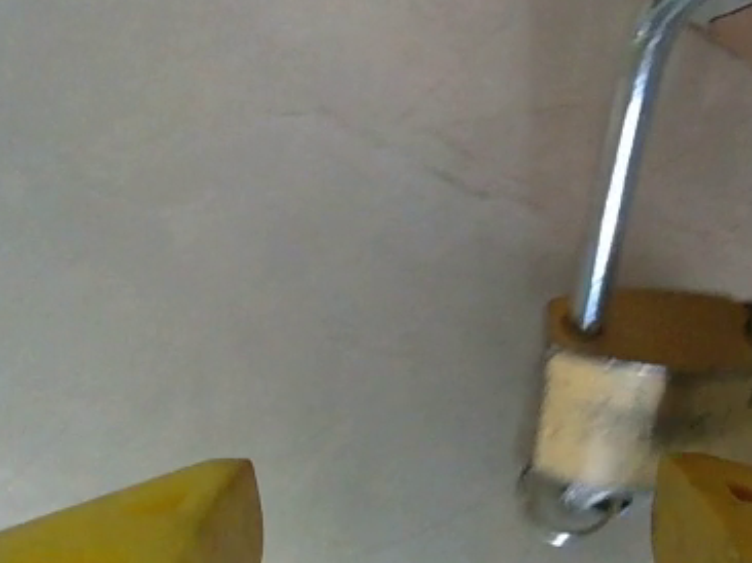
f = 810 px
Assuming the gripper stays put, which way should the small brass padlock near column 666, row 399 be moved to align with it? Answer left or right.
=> Left
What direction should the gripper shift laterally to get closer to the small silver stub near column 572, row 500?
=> Right
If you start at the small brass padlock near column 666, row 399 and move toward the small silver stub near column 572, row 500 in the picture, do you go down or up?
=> Down
